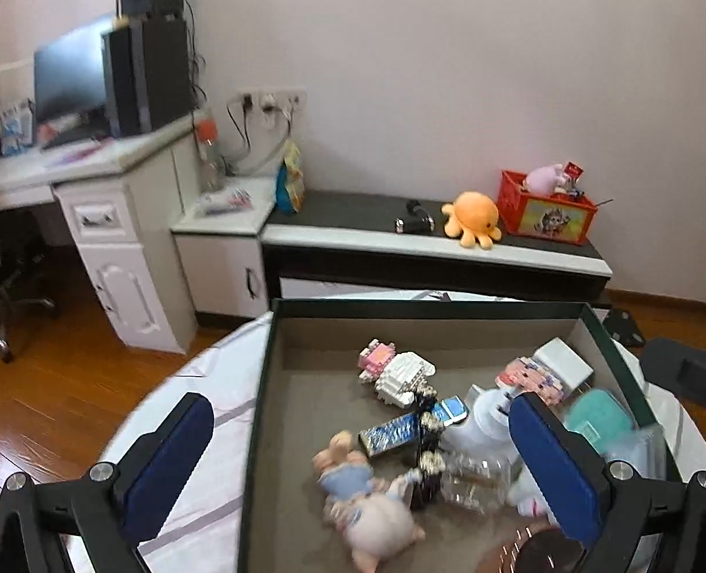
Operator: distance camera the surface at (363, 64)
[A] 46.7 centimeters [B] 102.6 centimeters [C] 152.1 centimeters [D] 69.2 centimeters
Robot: B
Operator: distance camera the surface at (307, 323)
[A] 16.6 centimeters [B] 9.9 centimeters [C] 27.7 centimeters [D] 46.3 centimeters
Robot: C
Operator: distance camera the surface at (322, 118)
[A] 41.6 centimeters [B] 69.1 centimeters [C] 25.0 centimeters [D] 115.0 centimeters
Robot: D
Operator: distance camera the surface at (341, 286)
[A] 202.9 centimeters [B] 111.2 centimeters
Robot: B
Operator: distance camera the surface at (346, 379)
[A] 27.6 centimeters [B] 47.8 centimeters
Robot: A
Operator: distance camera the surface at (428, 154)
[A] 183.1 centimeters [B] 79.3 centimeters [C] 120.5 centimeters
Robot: C
